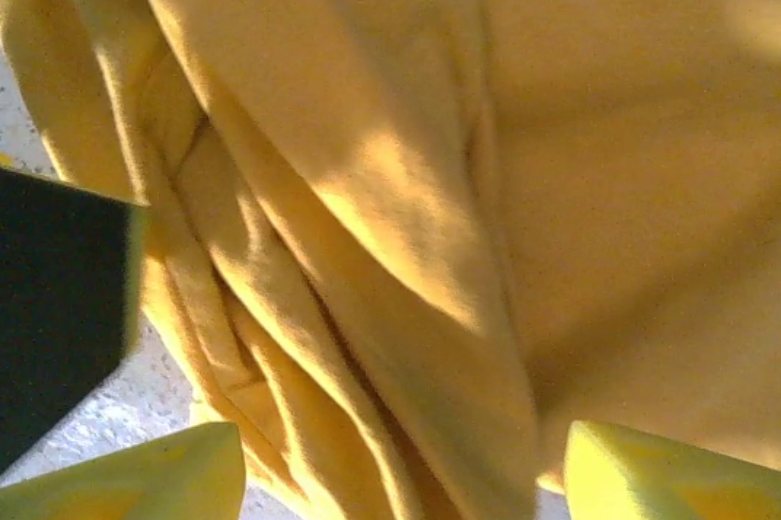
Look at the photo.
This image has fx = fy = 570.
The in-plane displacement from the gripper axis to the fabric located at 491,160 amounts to 2.5 centimetres right and 2.1 centimetres up.
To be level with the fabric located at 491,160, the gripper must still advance 8.4 centimetres.
